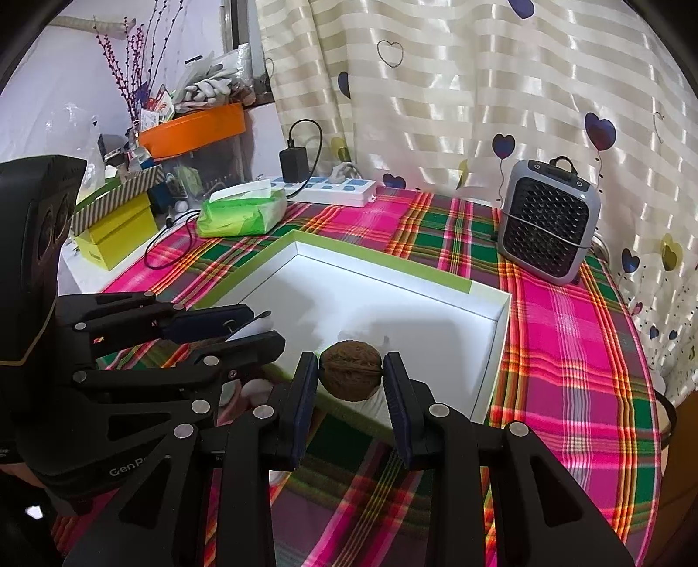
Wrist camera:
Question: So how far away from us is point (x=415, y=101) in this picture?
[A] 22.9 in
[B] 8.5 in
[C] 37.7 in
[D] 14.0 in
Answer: [D] 14.0 in

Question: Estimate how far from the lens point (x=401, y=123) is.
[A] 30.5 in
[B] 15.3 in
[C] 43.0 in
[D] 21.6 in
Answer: [B] 15.3 in

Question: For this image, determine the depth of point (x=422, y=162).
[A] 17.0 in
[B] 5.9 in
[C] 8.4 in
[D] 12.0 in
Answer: [A] 17.0 in

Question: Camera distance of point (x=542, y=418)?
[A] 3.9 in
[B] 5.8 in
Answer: [B] 5.8 in

